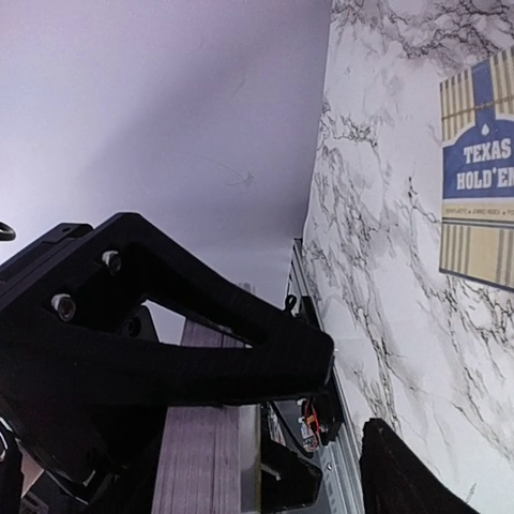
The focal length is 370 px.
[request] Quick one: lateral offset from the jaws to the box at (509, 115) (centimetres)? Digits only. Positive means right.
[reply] +8.5
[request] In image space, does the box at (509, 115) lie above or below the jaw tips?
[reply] above
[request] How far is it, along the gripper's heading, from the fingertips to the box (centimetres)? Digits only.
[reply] 5.7
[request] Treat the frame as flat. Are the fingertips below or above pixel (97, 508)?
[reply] above
